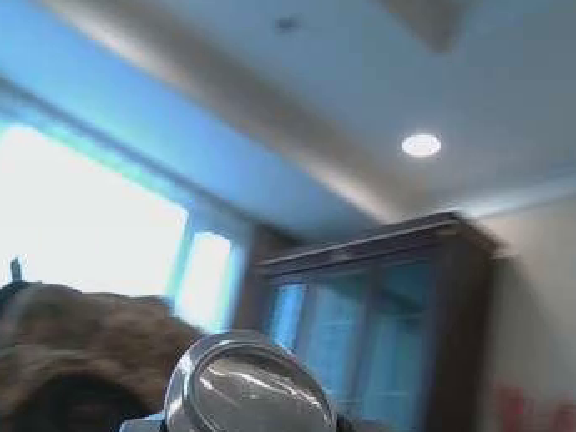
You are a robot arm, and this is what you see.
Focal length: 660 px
Find the distance between pixel column 172, row 45 and the camera.
=> 3.42 metres
Camera-to-pixel column 488, row 289 range?
=> 3.54 metres
what's the gap in depth from pixel column 525, row 431 to pixel column 563, row 261
=> 0.50 metres
For pixel column 419, row 366 and pixel column 298, row 216, whose distance to the camera is larger?
=> Pixel column 298, row 216
Looking at this photo, what's the depth of pixel column 558, row 77?
=> 3.16 metres
